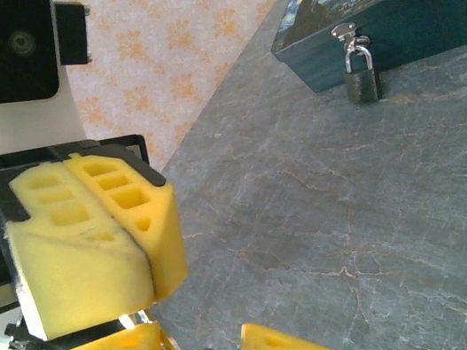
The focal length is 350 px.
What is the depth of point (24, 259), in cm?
8.6
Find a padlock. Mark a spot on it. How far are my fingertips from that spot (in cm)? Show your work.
Where the fingertips would meet: at (203, 340), depth: about 9.3 cm
Padlock: at (360, 75), depth: about 31.7 cm
Forward = object depth - fingertip depth = 31.7 - 9.3 = 22.4 cm
Right of the fingertips: about 14.5 cm
Down from the fingertips: about -15.9 cm
Total distance = sqrt(forward^2 + right^2 + down^2) = sqrt(22.4^2 + 14.5^2 + (-15.9)^2) = 31.1 cm
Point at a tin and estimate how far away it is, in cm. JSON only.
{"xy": [416, 35], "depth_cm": 28.7}
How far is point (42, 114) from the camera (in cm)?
13.7
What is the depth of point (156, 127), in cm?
70.2
